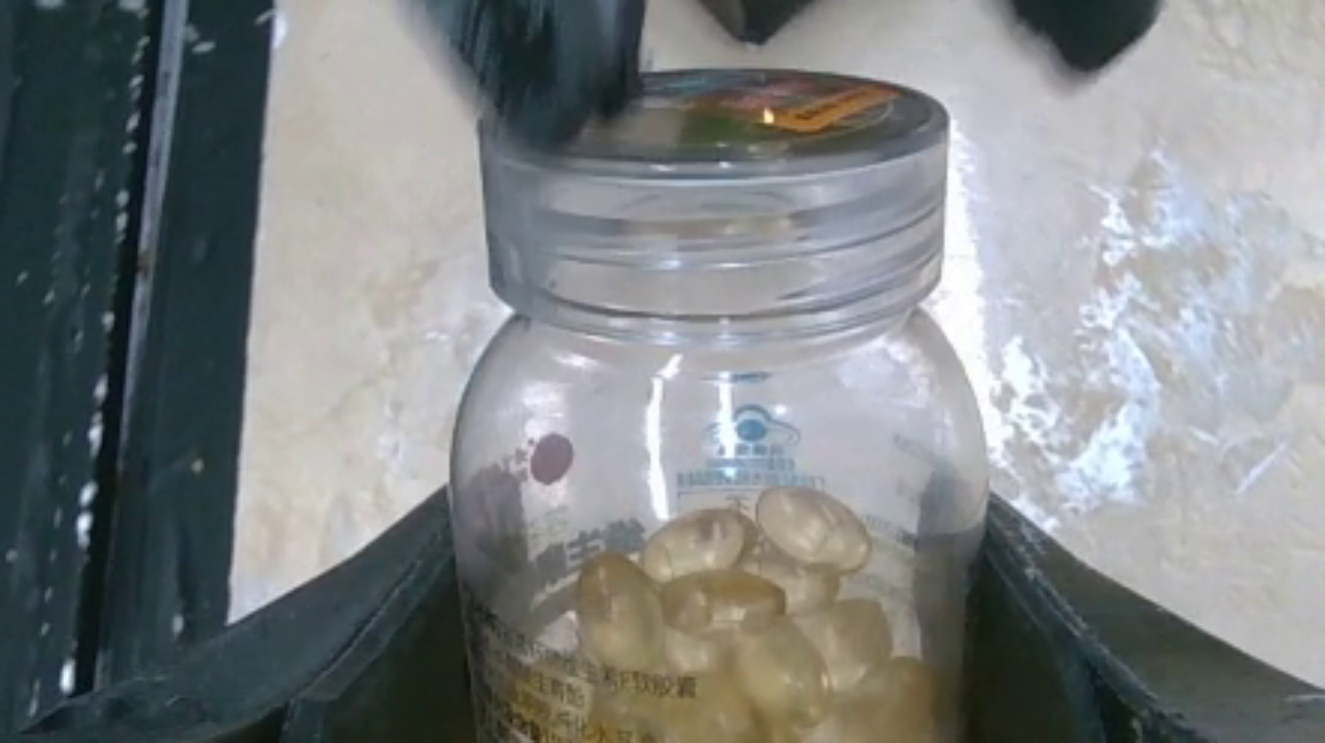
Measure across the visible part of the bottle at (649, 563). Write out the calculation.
Actual span ~ 4.7 cm
Edge pixels: (457, 563), (969, 563)
Span in pixels = 969 - 457 = 512 px
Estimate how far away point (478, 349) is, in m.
0.34
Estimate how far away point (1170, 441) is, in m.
0.31
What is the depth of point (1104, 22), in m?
0.12
